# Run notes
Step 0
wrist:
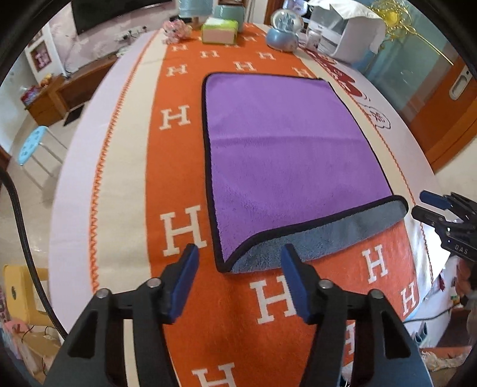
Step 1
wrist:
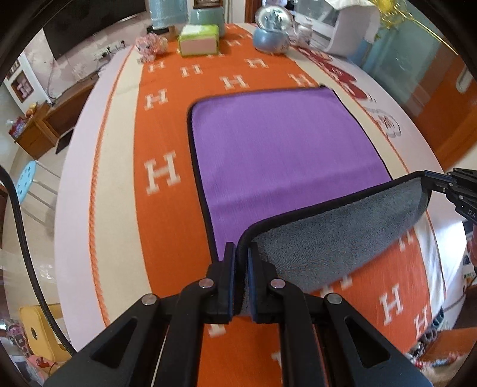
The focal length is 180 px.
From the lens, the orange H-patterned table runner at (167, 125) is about 25 cm away.
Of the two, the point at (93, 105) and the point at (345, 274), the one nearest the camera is the point at (345, 274).
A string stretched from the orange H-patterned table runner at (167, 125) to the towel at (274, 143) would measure 16 cm.
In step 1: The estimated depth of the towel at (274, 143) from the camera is 23 cm.
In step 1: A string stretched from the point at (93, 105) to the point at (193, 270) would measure 43 cm.
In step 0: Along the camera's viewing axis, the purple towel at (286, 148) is 23 cm out.
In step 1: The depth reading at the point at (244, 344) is 14 cm.
